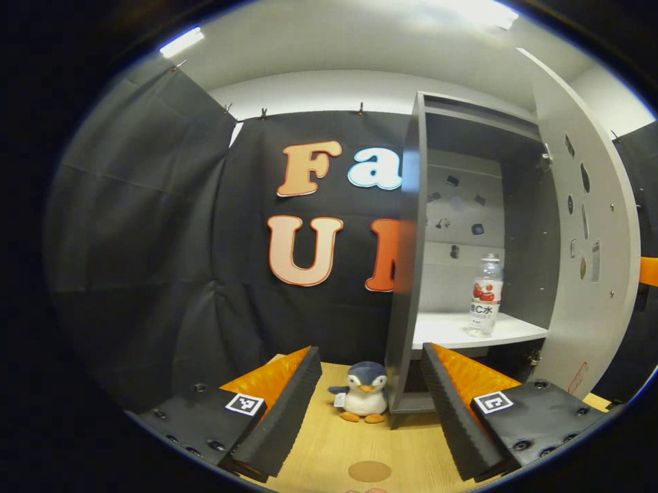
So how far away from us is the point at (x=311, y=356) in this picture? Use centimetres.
13.3 centimetres
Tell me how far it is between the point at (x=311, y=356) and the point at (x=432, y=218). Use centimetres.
64.7 centimetres
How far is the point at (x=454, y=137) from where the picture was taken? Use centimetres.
50.2 centimetres
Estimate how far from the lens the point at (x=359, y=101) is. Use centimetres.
95.7 centimetres
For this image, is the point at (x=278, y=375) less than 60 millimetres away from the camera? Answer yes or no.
No
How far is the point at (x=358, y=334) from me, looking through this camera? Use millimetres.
795 millimetres
